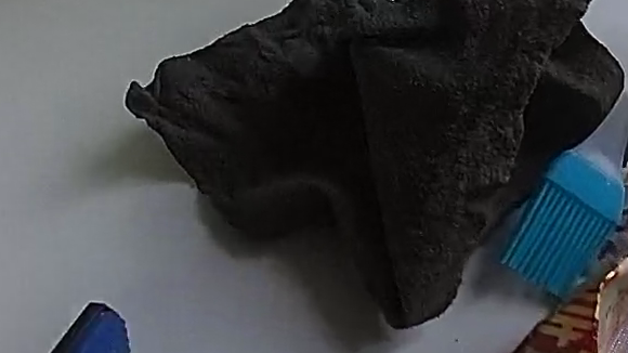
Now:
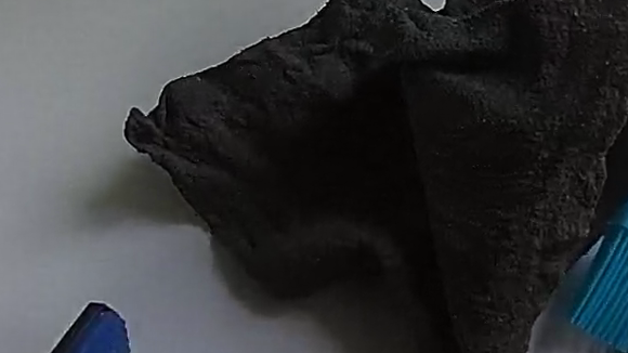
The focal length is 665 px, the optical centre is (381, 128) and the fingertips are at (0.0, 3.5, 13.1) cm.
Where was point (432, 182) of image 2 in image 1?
[374, 137]
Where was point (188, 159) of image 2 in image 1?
[179, 125]
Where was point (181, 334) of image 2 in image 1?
[171, 281]
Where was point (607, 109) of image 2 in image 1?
[519, 72]
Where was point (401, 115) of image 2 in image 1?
[353, 83]
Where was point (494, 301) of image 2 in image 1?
[425, 235]
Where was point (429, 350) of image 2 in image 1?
[376, 284]
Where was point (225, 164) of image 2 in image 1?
[210, 129]
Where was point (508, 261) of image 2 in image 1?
[436, 201]
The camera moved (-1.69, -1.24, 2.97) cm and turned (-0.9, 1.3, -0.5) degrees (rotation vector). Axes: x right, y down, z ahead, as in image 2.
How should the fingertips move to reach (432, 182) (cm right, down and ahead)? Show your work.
In image 1: (374, 137)
Lens distortion: small
Corrected for the turn = (374, 137) rotated by (0.9, -1.3, 0.5) degrees = (359, 126)
Disparity in x = 359 - 432 = -73 px
Pixels from centre = 359 - 381 = -22 px
Depth = (focal length * move right - pixels from centre * move ahead) / disparity = (665 * (-1.69) - (-22) * 2.97) / (-73) = (-1123.85 - (-65.34)) / (-73) = -1058.51 / (-73) = 14.5 cm
Right of the camera = (x - centre x) * depth / focal length = (432 - 381) * 14.5 / 665 = 1.1 cm
Down from the camera = (y - centre y) * depth / focal length = (182 - 128) * 14.5 / 665 = 1.2 cm
From the fingertips = (right, down, depth) - fingertips = (1.1, 1.2, 14.5) - (0.0, 3.5, 13.1) = (1.1, -2.3, 1.4) cm
Is that point where the fingertips would close? no
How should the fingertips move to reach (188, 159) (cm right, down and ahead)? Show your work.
In image 1: (179, 125)
Lens distortion: small
Corrected for the turn = (179, 125) rotated by (0.9, -1.3, 0.5) degrees = (162, 113)
Disparity in y = 113 - 159 = -46 px
Pixels from centre = 113 - 128 = -15 px
Depth = (focal length * move down - pixels from centre * move ahead) / disparity = (665 * (-1.24) - (-15) * 2.97) / (-46) = (-824.6 - (-44.55)) / (-46) = -780.05 / (-46) = 17.0 cm
Right of the camera ~ -5.1 cm
Down from the camera ~ 0.8 cm
From the fingertips = (right, down, depth) - fingertips = (-5.1, 0.8, 17.0) - (0.0, 3.5, 13.1) = (-5.1, -2.7, 3.9) cm
Is that point where the fingertips would close? no
